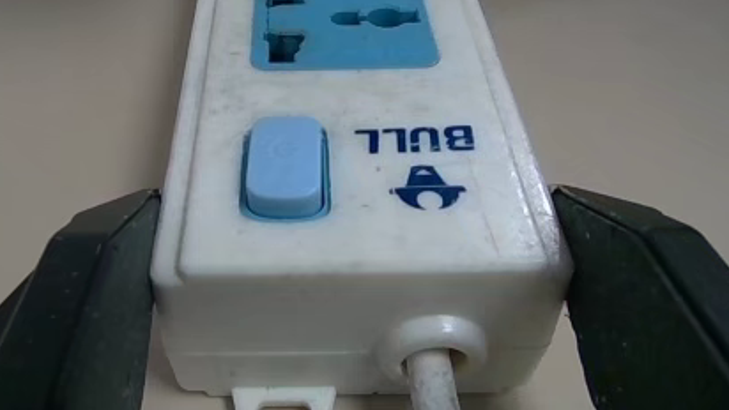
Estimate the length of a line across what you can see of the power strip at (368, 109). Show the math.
Real span ≈ 5.8 cm
Edges: (170, 166), (502, 71)
Apparent span = √((502 - 170)² + (166 - 71)²) = 345 px
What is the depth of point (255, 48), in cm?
12.5
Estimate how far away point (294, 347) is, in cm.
10.2
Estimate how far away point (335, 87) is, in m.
0.12
